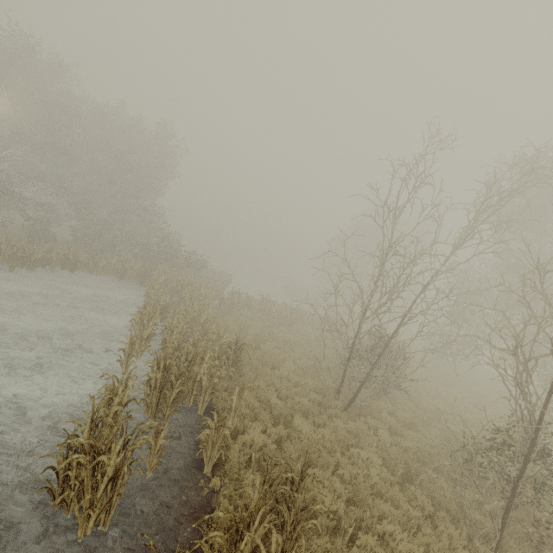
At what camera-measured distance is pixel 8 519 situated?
170 inches

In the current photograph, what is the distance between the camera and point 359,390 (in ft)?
34.9

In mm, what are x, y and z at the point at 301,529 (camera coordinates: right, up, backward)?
(377, -3735, -4086)

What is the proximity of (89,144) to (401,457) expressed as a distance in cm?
3317

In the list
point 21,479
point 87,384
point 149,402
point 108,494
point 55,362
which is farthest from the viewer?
point 55,362

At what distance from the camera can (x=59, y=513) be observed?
4.59 m

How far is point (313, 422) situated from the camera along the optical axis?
923 cm

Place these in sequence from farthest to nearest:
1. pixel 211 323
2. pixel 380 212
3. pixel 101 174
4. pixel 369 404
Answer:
pixel 380 212 → pixel 101 174 → pixel 211 323 → pixel 369 404

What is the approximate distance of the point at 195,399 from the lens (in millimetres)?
8883

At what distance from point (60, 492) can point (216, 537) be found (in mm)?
2768

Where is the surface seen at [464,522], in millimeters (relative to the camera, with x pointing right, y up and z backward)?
(4535, -5932, -6672)

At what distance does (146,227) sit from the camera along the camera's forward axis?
101 feet

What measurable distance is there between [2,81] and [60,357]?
3017 cm

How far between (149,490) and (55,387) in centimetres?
442

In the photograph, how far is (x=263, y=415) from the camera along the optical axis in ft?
27.3

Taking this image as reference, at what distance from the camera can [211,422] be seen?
6004mm

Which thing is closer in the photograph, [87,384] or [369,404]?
[87,384]

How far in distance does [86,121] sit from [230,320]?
26652 mm

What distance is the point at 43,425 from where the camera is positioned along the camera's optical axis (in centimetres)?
629

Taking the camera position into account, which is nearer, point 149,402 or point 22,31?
point 149,402

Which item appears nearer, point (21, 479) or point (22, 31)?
point (21, 479)
